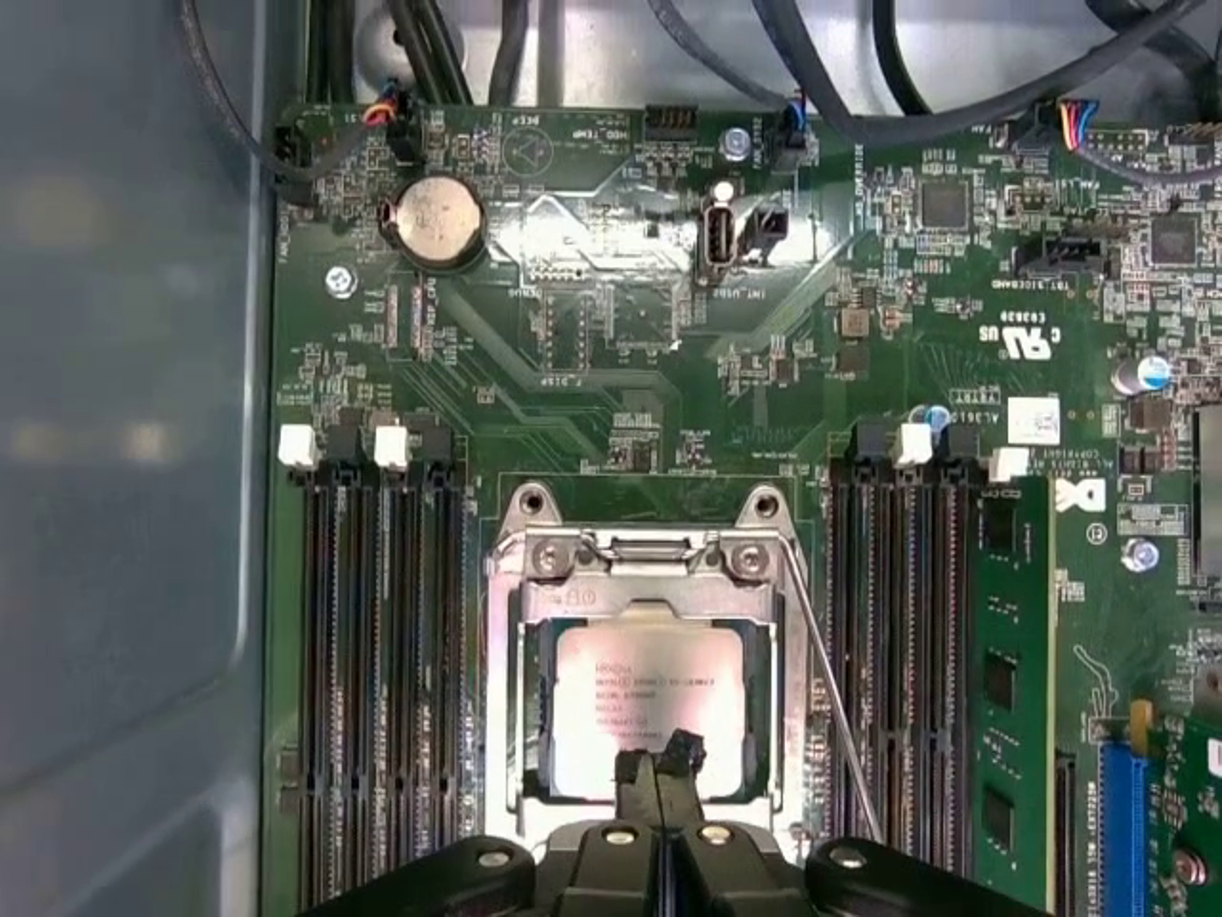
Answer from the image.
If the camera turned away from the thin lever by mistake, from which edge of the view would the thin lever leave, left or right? right
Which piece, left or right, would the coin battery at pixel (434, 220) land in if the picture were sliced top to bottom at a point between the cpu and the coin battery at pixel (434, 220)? left
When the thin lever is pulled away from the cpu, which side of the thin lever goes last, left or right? left
